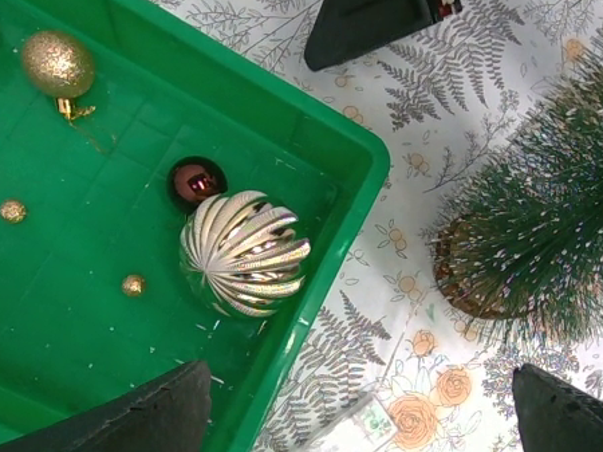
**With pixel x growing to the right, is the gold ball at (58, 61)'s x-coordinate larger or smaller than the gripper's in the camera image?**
Smaller.

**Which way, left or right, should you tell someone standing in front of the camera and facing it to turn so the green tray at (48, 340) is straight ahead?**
Right.

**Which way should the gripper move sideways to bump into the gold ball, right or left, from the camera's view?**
Left.

